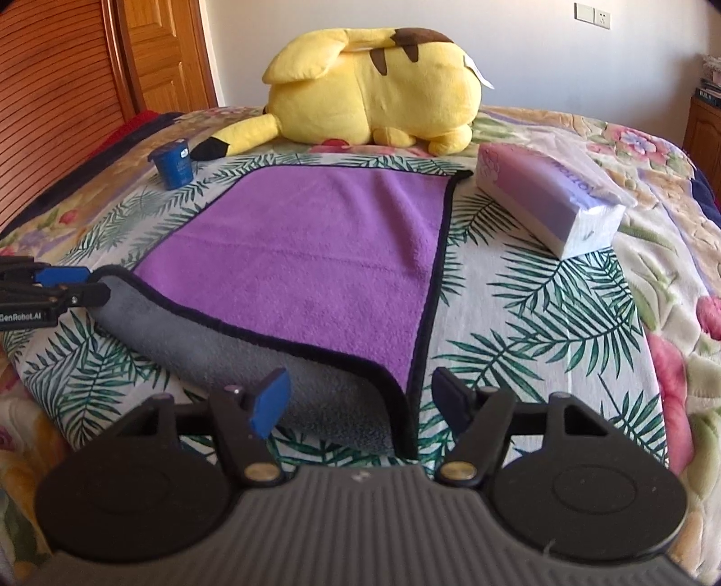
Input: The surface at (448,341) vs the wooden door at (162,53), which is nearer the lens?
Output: The surface at (448,341).
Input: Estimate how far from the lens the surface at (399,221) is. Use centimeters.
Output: Around 30.3 centimeters.
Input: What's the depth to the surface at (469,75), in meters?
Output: Around 0.428 meters.
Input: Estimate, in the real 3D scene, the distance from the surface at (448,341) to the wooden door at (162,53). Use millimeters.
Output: Around 1833 millimeters.
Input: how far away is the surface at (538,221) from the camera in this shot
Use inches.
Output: Around 11.0 inches.
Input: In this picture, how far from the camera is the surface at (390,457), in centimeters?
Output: Around 15.9 centimeters.
